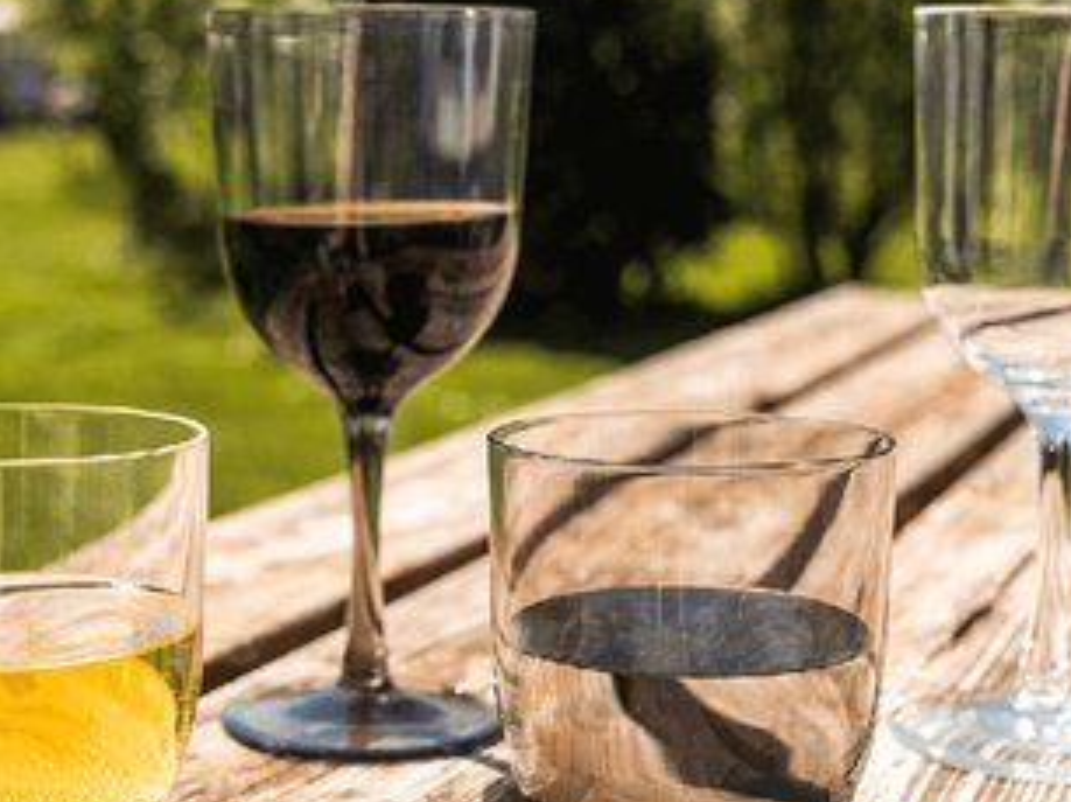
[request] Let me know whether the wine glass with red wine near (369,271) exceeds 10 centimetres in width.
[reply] no
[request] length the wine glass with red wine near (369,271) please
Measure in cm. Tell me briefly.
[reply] Around 18.6 centimetres, longest side.
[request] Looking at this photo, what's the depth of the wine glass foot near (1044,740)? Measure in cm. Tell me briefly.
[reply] About 83.0 centimetres from the camera.
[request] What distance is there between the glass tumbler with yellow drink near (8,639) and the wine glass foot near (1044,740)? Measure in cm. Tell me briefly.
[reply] Around 27.5 centimetres.
